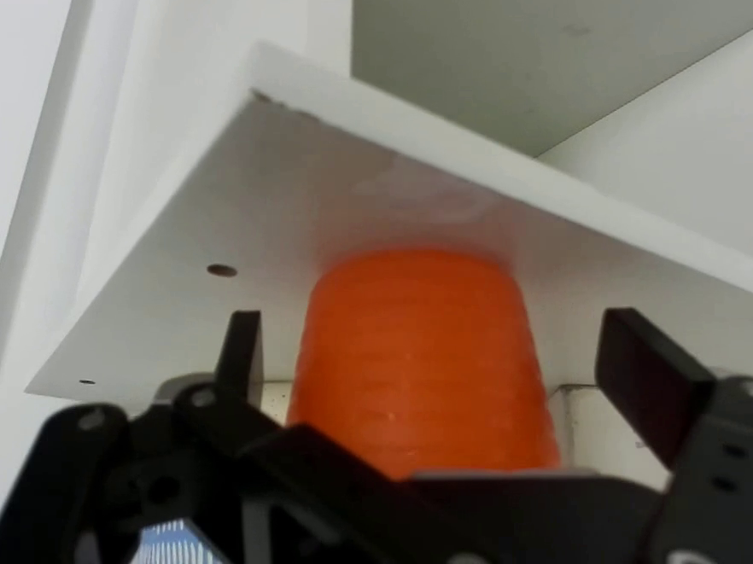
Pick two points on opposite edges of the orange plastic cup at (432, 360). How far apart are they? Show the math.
Physical size: about 6.0 cm
Edge pixels: (295, 370), (535, 354)
Size in pixels = sqrt((535 - 295)^2 + (370 - 354)^2) = 241 px
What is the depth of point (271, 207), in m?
0.14
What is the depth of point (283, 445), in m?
0.09
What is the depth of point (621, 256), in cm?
15.4
